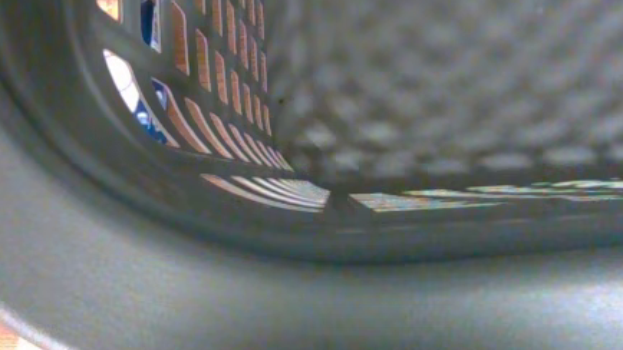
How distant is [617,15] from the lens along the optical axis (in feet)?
1.019

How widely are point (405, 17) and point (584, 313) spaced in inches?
11.38

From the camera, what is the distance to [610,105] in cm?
30.4

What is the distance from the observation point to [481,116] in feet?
1.003

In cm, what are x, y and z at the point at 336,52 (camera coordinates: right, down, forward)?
(1.6, -8.3, 31.3)

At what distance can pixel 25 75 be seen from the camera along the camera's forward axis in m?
0.063

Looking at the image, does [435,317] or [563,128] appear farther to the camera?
[563,128]

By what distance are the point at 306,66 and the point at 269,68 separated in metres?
0.025

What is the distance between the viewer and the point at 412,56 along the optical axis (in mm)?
311

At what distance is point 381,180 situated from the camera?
0.303 m

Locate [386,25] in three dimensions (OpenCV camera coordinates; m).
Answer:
(0.050, -0.101, 0.314)

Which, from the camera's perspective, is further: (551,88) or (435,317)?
(551,88)

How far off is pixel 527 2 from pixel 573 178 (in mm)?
118

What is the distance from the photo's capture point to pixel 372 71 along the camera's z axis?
311 millimetres

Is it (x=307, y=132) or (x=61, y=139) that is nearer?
(x=61, y=139)

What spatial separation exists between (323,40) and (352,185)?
0.328 feet

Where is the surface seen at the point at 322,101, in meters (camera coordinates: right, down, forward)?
(0.006, -0.049, 0.310)

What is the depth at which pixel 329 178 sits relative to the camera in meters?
0.304

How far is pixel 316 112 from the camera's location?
12.16 inches

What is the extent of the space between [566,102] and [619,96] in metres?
0.032
